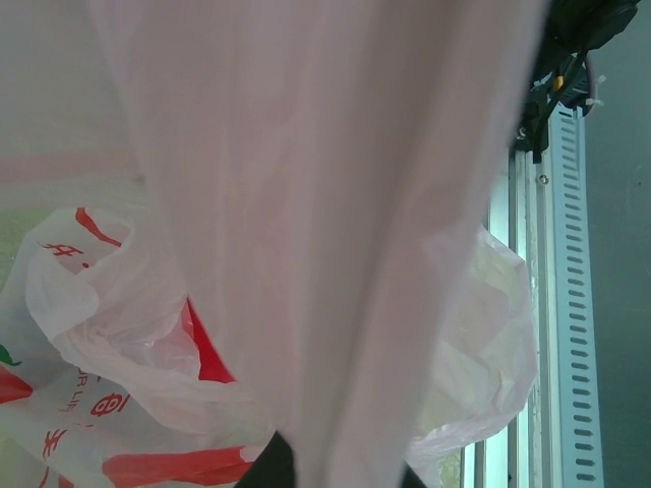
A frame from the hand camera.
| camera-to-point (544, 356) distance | 14 inches |
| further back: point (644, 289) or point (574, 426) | point (644, 289) |
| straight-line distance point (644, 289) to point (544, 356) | 6 inches |
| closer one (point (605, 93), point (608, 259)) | point (608, 259) |
